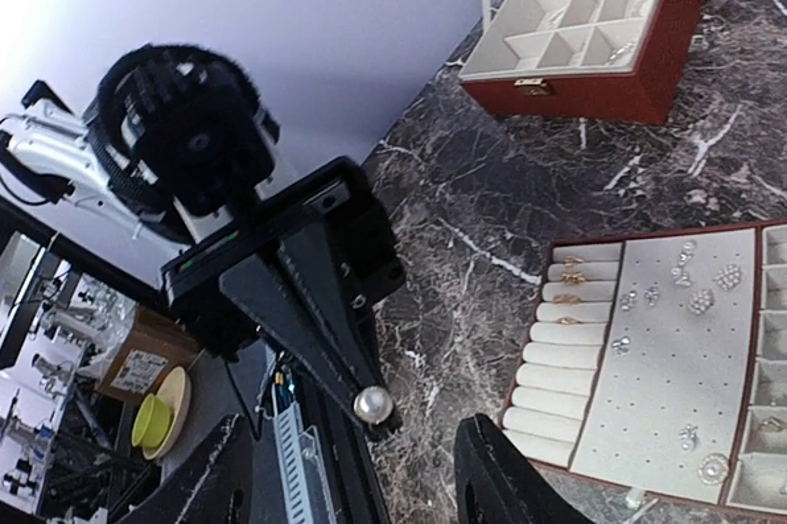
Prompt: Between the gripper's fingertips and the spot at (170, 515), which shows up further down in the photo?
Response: the spot at (170, 515)

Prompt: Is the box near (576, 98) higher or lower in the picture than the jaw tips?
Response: higher

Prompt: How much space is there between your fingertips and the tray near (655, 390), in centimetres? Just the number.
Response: 19.3

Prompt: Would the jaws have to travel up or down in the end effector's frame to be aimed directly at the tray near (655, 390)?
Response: down

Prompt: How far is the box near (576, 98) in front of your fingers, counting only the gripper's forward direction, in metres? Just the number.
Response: 0.297

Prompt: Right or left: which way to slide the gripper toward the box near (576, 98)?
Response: right

